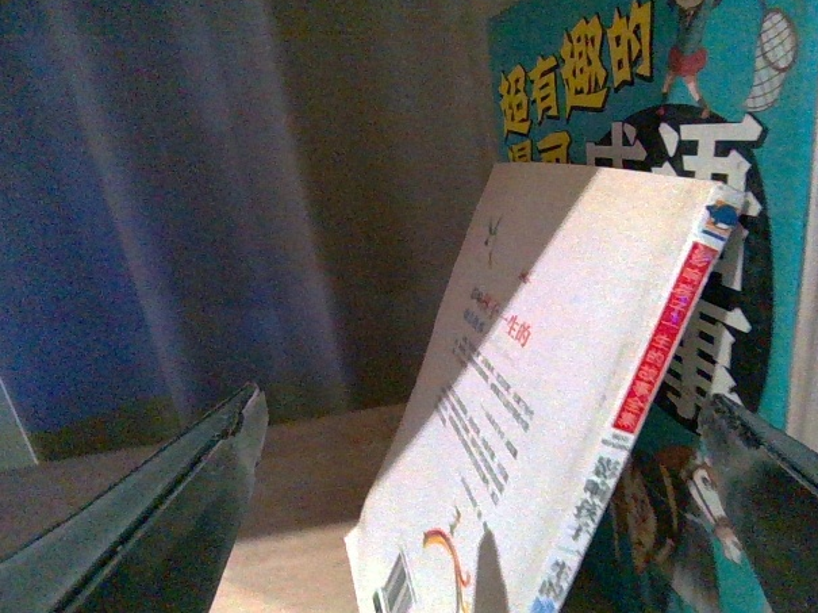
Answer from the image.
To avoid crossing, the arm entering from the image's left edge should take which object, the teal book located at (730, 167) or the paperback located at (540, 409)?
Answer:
The paperback
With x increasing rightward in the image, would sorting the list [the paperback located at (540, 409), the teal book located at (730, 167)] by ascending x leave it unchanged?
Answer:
Yes
